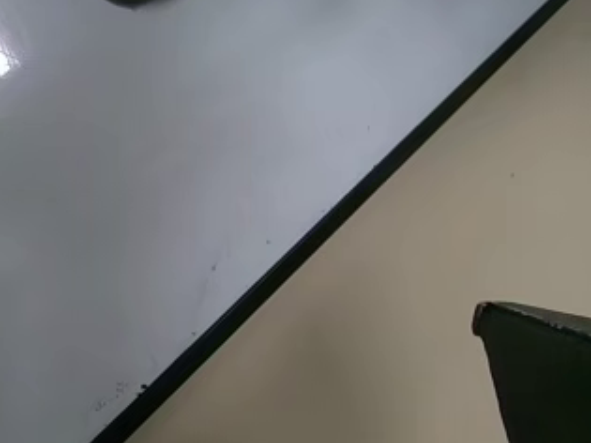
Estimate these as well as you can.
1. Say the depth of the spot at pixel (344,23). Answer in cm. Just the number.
17.4
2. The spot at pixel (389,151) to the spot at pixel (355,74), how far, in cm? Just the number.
2.0
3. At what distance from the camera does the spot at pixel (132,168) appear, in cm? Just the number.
13.7
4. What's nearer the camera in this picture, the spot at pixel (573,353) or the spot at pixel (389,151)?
spot at pixel (573,353)
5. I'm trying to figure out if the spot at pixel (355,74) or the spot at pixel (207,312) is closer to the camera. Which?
spot at pixel (207,312)
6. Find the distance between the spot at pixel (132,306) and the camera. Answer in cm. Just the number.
13.2
